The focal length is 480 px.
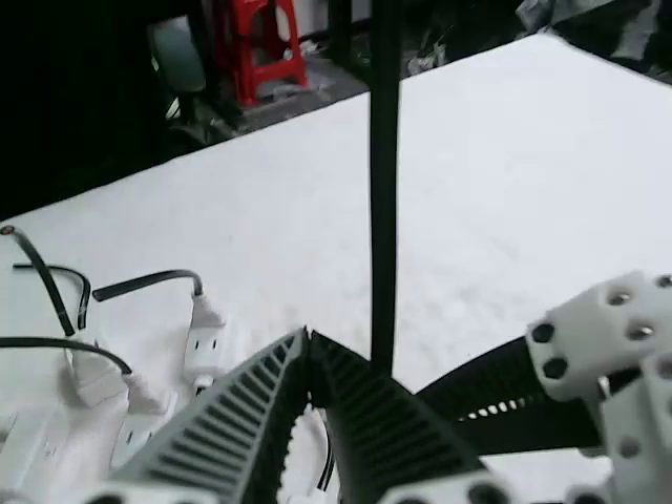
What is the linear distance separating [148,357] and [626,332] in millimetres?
280

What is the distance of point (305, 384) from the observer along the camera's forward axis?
0.12 metres

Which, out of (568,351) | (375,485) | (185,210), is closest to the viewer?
(375,485)

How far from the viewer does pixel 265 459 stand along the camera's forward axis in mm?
89

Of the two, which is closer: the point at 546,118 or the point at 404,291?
the point at 404,291

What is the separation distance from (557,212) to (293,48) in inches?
53.52

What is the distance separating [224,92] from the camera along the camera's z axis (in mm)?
1543

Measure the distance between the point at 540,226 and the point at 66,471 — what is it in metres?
0.37

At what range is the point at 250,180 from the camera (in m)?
0.42

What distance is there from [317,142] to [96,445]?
0.987 feet

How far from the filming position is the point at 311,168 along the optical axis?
426 millimetres

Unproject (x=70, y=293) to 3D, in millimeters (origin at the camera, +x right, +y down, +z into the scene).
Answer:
(-186, 34, 351)

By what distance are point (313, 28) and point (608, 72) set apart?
142.9 cm

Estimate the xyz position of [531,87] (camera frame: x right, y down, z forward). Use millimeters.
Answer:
(222, -172, 517)

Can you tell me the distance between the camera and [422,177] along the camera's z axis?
0.42m

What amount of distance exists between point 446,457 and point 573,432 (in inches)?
1.66

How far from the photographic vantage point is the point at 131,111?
556mm

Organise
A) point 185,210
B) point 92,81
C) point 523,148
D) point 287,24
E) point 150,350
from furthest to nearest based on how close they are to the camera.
point 287,24 > point 92,81 > point 523,148 > point 185,210 > point 150,350

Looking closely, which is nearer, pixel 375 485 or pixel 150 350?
pixel 375 485

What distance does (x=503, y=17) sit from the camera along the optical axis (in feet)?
5.30

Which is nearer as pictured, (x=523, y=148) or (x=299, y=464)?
(x=299, y=464)

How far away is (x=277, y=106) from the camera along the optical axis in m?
1.54

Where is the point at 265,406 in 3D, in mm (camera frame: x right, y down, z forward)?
(-12, 33, 98)
